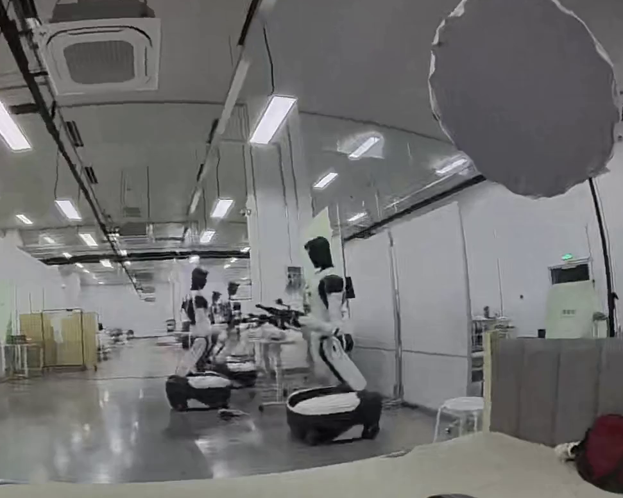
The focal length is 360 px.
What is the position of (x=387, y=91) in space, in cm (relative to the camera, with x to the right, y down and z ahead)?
(155.6, -299.0, 665.7)

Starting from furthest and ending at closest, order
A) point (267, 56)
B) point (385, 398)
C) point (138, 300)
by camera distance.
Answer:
point (138, 300) > point (267, 56) > point (385, 398)

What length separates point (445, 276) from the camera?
3012 mm

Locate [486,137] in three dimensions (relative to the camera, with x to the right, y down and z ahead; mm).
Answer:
(757, -486, 1445)

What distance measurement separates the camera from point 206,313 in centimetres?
365.9

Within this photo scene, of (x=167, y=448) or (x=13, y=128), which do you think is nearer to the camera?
(x=167, y=448)

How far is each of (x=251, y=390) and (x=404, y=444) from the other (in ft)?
8.765

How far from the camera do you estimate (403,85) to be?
6497 mm

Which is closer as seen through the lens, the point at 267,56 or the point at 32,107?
the point at 32,107

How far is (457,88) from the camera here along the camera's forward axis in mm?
1441

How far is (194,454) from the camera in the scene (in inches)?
88.77

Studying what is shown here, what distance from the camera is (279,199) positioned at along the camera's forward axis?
6474mm

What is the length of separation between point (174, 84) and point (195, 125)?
130.8cm

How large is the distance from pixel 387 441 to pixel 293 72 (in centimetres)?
568.2

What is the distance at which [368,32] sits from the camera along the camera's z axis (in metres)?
5.119

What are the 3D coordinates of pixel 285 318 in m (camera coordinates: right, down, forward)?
(-0.175, 0.474, 2.483)

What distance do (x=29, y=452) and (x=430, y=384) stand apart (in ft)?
11.443

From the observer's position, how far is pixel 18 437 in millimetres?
2163

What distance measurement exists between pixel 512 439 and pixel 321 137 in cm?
755.9

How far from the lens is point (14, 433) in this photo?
2.218m

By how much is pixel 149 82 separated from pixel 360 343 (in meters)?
3.591

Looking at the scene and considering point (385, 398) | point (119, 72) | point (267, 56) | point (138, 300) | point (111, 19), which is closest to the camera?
point (111, 19)

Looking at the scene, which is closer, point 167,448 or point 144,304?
point 167,448
